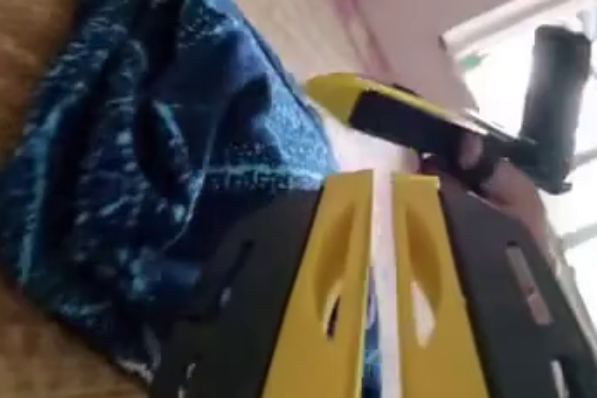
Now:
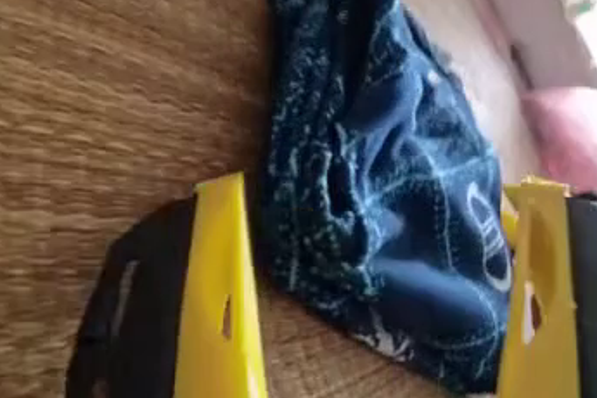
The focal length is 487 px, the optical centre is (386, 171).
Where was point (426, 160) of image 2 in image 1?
moved
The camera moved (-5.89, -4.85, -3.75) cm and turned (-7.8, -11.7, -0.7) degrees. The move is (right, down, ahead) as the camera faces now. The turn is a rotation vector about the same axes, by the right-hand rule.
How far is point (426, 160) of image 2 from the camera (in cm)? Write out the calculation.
Match in image 1: it moved, so can't triangulate
Estimated depth ≈ 32.0 cm
